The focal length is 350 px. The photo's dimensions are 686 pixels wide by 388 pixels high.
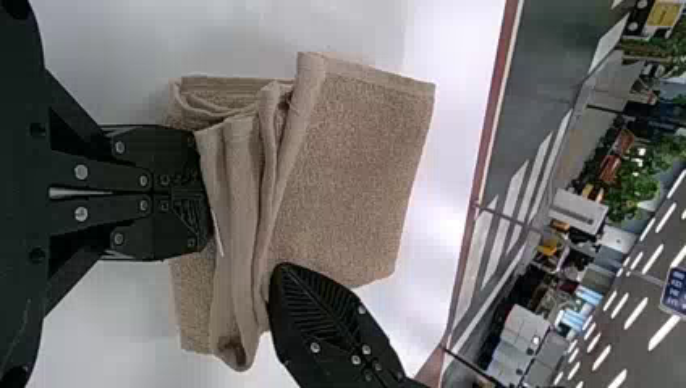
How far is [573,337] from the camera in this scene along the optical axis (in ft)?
24.305

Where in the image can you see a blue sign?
(675, 290)

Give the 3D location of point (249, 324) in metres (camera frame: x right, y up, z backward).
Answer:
(-0.056, -0.080, -0.211)

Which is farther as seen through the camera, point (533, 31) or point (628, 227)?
point (628, 227)

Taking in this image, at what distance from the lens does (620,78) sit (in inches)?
277.89

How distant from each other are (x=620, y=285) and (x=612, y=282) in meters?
0.251

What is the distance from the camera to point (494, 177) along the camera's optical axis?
12.094 feet

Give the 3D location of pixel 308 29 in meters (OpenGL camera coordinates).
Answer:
(-0.022, 0.103, -0.220)

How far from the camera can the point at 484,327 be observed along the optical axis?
7091mm

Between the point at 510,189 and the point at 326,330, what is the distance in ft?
15.621

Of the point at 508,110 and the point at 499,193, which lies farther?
the point at 499,193

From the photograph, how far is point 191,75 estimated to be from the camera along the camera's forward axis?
177 millimetres

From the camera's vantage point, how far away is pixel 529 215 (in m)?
6.187

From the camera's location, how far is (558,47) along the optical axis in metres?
3.729

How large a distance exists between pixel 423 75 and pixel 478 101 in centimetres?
16.2

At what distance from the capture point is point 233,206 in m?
0.182

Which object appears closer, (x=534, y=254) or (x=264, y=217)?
(x=264, y=217)

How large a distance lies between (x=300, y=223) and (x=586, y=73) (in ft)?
21.637
